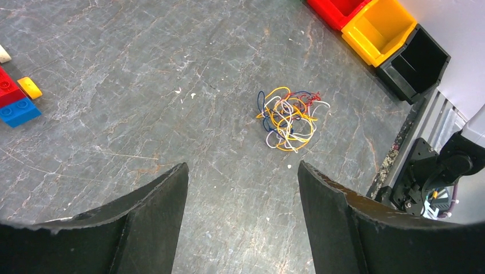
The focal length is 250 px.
Would the blue block @ x=20, y=111 sit on the right once the photo is rotated through 180 degrees?
yes
To centre the yellow block @ x=27, y=85 in a zoomed-in view, which direction should the view window pan, right or left?
left
Would pushing the yellow block @ x=27, y=85 toward the gripper mean moving it leftward in the camera's view?
no
